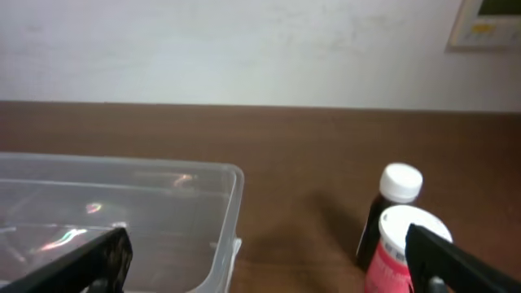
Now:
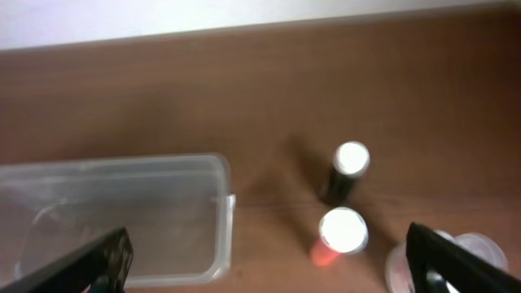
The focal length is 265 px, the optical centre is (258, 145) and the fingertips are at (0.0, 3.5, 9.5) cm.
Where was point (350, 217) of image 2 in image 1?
[425, 216]
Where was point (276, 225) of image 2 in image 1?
[295, 288]
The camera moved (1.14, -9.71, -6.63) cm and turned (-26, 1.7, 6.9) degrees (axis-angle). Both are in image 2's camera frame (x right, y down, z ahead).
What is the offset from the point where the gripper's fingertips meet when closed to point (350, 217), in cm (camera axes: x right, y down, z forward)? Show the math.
Same point in image 1: (425, 216)
Lens distortion: small
With the camera's turn undone = (425, 216) rotated by (26, -1.7, -6.9) degrees = (414, 74)
Parallax in y = 74 − 217 = -143 px
Pixels from centre = 74 − 145 = -71 px
Depth = (focal length × move down − pixels from centre × move ahead) / parallax = (265 × (-9.71) − (-71) × (-6.63)) / (-143) = (-2573.15 − 470.73) / (-143) = -3043.88 / (-143) = 21.3 cm
Right of the camera = (x − centre x) × depth / focal length = (350 − 258) × 21.3 / 265 = 7.4 cm
Down from the camera = (y − centre y) × depth / focal length = (217 − 145) × 21.3 / 265 = 5.8 cm
From the fingertips = (right, down, depth) − fingertips = (7.4, 5.8, 21.3) − (0.0, 3.5, 9.5) = (7.4, 2.3, 11.8) cm
Between the fingers? no
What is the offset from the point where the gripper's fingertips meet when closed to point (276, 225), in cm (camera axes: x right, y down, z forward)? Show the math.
Same point in image 1: (295, 288)
Lens distortion: small
With the camera's turn undone = (295, 288) rotated by (26, -1.7, -6.9) degrees = (291, 152)
Parallax in y = 152 − 225 = -73 px
Pixels from centre = 152 − 145 = 7 px
Depth = (focal length × move down − pixels from centre × move ahead) / parallax = (265 × (-9.71) − 7 × (-6.63)) / (-73) = (-2573.15 − (-46.41)) / (-73) = -2526.74 / (-73) = 34.6 cm
Right of the camera = (x − centre x) × depth / focal length = (276 − 258) × 34.6 / 265 = 2.4 cm
Down from the camera = (y − centre y) × depth / focal length = (225 − 145) × 34.6 / 265 = 10.4 cm
From the fingertips = (right, down, depth) − fingertips = (2.4, 10.4, 34.6) − (0.0, 3.5, 9.5) = (2.4, 6.9, 25.1) cm
Between the fingers? no
